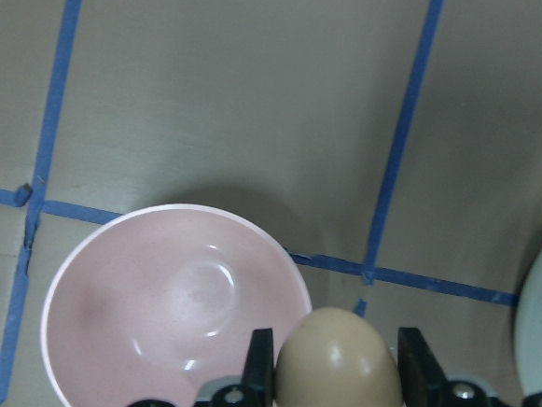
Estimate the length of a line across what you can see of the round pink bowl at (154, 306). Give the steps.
True span ≈ 15.5 cm
Edges: (48, 376), (273, 240)
Span in the image = sqrt((273 - 48)^2 + (376 - 240)^2) = 263 px
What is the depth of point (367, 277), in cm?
33.3
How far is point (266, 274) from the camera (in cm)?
28.5
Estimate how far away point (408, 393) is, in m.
0.14
